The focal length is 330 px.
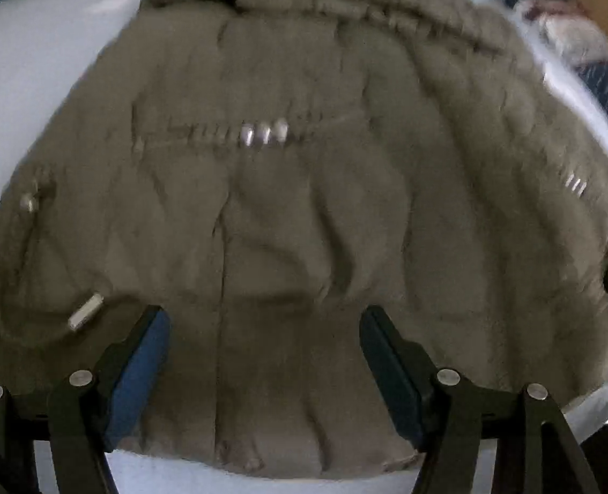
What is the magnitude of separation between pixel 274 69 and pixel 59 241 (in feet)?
0.542

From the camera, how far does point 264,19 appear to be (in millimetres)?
231

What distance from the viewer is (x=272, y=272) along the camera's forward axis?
138 mm

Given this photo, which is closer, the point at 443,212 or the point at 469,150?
the point at 443,212

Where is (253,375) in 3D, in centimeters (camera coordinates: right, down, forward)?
(-1.8, 4.9, 11.8)

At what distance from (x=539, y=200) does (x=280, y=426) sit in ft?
0.668

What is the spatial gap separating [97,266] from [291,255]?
84 mm

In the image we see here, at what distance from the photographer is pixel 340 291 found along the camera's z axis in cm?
13.9

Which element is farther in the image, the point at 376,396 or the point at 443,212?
the point at 443,212

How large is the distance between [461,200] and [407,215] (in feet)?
0.128

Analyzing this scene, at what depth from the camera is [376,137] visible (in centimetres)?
17.7

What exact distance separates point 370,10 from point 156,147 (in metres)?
0.246

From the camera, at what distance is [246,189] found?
0.151 meters

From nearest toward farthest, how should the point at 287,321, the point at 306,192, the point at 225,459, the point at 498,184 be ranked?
the point at 225,459 < the point at 287,321 < the point at 306,192 < the point at 498,184

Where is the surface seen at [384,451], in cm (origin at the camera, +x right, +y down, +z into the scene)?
(3.5, 8.3, 11.3)

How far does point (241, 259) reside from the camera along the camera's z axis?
0.450ft

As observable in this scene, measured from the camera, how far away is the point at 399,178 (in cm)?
16.6

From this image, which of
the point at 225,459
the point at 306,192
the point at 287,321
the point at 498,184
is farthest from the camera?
the point at 498,184

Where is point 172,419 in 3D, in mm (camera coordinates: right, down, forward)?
(-46, 64, 103)

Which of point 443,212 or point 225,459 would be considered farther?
point 443,212

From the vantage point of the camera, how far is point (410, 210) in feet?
0.521

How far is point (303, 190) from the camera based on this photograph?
15.5 cm

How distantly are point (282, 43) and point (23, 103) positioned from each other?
0.806 feet
